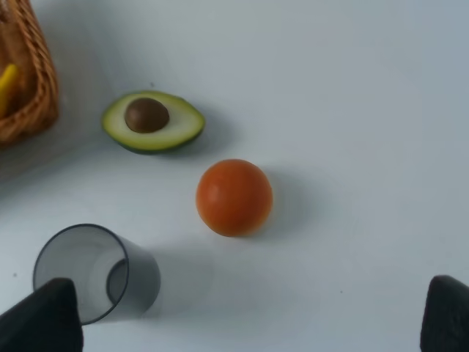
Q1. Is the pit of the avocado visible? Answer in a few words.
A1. Yes, it is visible.

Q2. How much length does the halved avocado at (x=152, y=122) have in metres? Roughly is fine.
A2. 0.09 m

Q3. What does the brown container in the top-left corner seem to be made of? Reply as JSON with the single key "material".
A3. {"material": "wicker"}

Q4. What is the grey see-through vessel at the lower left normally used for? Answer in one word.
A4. Drinking

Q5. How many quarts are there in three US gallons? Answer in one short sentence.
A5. There are 12 quarts in three US gallons.

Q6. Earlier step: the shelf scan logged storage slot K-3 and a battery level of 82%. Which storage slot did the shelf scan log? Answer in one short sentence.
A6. The shelf scan logged storage slot K-3.

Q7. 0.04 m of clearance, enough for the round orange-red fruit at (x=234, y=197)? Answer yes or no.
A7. No

